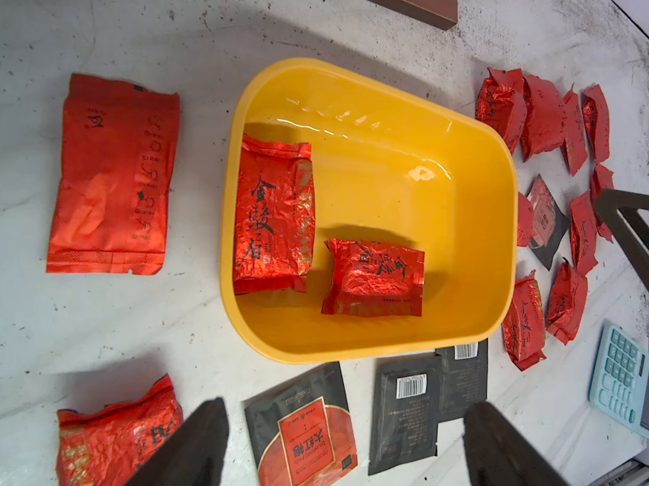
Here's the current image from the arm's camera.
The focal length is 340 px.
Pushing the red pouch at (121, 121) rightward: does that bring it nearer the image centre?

yes

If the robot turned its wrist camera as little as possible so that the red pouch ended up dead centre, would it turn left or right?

left

